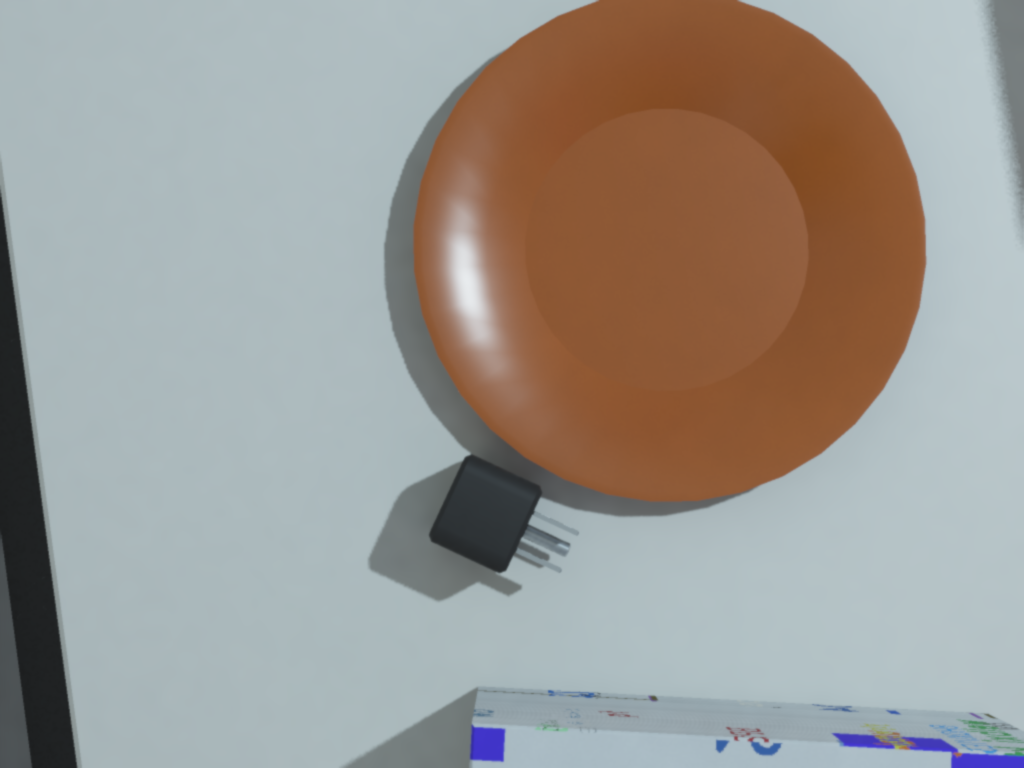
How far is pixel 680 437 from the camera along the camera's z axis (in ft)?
2.034

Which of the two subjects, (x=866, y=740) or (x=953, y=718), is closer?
(x=866, y=740)

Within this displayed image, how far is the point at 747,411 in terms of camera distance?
0.621 m

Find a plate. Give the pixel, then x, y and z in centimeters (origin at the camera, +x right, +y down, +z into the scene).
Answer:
(669, 247), at (5.1, -4.4, 63.0)

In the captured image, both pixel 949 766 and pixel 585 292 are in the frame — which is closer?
pixel 949 766

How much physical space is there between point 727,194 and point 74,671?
0.262 m

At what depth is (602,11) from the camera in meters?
0.621

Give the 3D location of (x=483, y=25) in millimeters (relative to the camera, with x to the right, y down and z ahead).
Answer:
(-9, -118, 638)

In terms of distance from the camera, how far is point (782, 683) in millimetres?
627

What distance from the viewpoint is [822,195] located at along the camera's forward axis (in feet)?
2.058

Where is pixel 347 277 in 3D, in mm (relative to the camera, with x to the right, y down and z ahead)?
(-54, -35, 634)

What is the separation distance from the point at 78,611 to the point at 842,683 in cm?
24.8

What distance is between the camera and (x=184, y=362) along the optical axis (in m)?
0.633

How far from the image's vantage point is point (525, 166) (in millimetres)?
628

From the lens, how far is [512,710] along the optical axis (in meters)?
0.567

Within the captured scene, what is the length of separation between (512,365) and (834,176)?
12.0 cm

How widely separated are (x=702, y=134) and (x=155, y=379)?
7.68 inches

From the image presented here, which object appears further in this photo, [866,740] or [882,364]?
[882,364]
